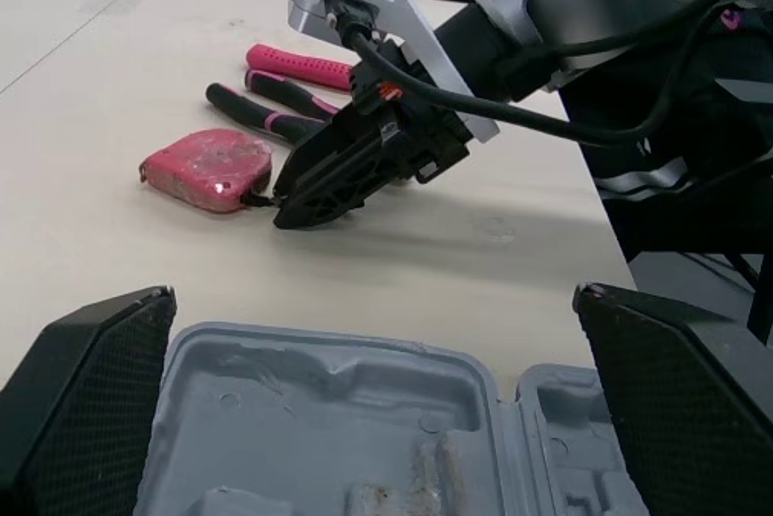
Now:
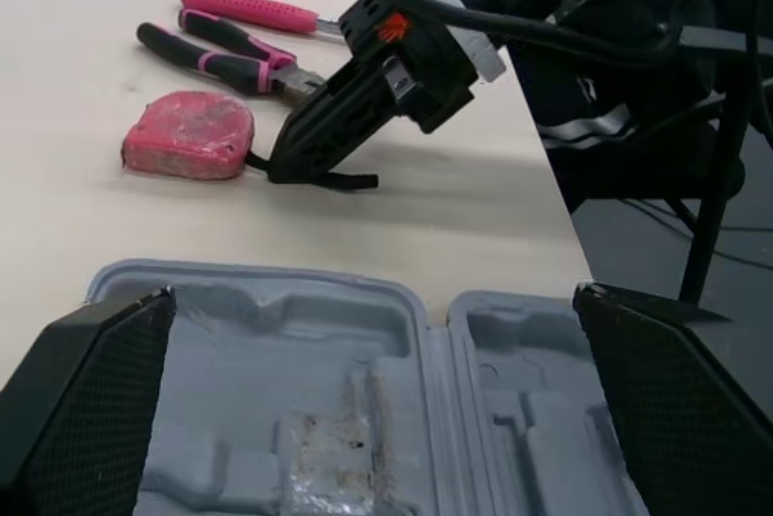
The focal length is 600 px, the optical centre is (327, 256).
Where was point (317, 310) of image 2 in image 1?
[386, 377]
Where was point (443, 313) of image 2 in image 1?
[512, 386]
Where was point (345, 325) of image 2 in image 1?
[413, 393]
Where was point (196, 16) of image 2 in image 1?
[262, 76]
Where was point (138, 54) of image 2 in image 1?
[206, 112]
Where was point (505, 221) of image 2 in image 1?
[570, 287]
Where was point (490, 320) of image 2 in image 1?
[560, 395]
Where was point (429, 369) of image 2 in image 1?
[500, 444]
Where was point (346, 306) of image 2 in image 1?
[415, 375]
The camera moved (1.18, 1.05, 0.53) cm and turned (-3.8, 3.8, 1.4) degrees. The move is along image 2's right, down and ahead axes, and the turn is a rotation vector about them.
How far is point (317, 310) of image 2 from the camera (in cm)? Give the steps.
Same point in image 1: (386, 377)
Lens distortion: small
Corrected for the turn = (386, 377) rotated by (3.8, -3.8, -1.4) degrees = (348, 335)
Parallax in x = 348 - 317 = 31 px
Pixels from centre = 348 - 327 = 21 px
Depth = (focal length * move right - pixels from centre * move ahead) / parallax = (600 * 1.18 - 21 * 0.53) / 31 = (708 - 11.13) / 31 = 696.87 / 31 = 22.5 cm
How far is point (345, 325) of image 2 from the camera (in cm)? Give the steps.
Same point in image 1: (413, 393)
Lens distortion: small
Corrected for the turn = (413, 393) rotated by (3.8, -3.8, -1.4) degrees = (375, 349)
Parallax in x = 375 - 345 = 30 px
Pixels from centre = 375 - 327 = 48 px
Depth = (focal length * move right - pixels from centre * move ahead) / parallax = (600 * 1.18 - 48 * 0.53) / 30 = (708 - 25.44) / 30 = 682.56 / 30 = 22.8 cm
